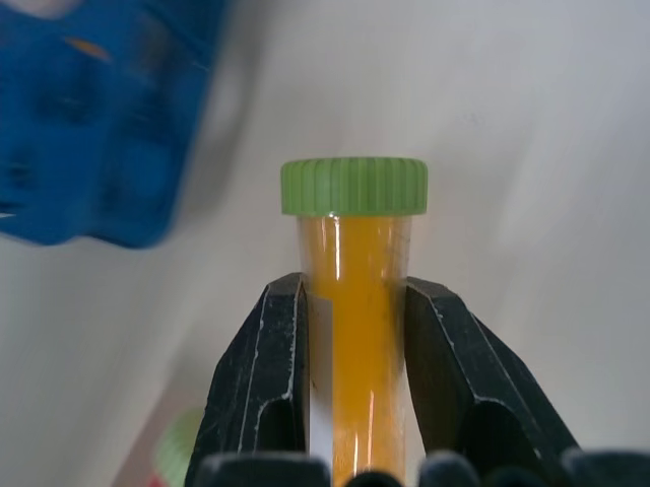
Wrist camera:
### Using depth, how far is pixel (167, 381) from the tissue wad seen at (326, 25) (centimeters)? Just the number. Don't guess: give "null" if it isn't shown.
null

### What is the depth value of the yellow tube (centimeters)? Just the number. Don't guess: give "null" if it isn't shown.
8.5

